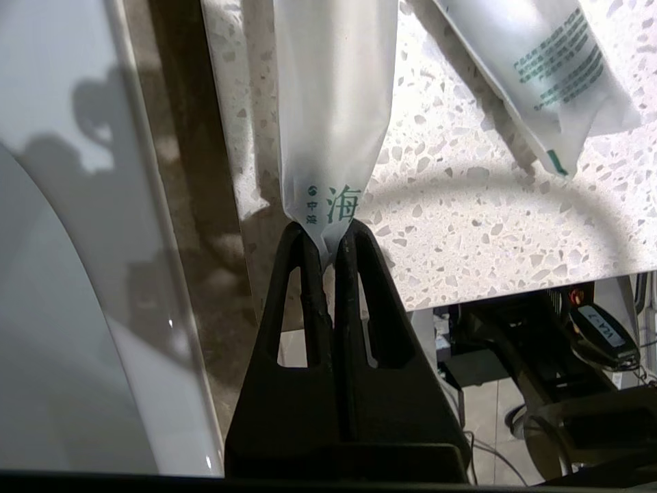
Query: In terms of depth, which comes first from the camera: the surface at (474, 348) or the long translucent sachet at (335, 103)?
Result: Going with the long translucent sachet at (335, 103).
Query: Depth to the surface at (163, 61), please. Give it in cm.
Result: That's 36.5 centimeters.
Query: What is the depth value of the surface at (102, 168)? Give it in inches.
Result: Around 14.1 inches.
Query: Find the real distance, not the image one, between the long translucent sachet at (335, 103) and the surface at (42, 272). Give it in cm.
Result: 86.5 centimeters or so.
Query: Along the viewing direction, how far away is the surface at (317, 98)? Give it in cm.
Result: It's 10.9 centimeters away.
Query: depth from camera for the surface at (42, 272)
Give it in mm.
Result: Approximately 783 millimeters.
